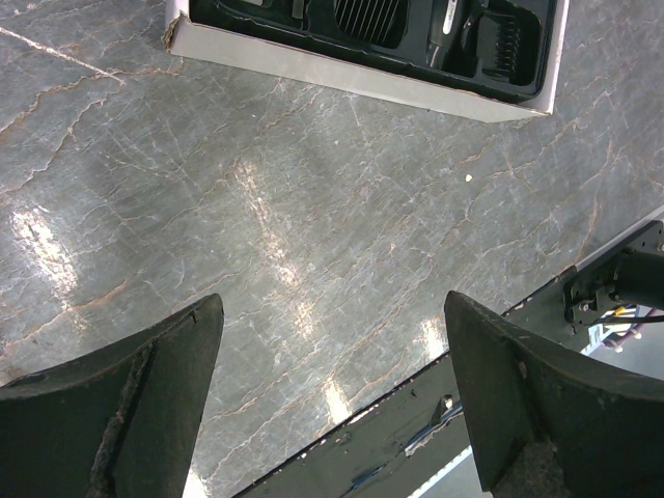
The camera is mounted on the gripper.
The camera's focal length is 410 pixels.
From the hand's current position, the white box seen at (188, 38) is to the left.
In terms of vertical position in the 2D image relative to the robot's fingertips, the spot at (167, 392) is further down.
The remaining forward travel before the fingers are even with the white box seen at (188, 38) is 0.135 m.
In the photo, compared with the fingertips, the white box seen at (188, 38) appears higher.
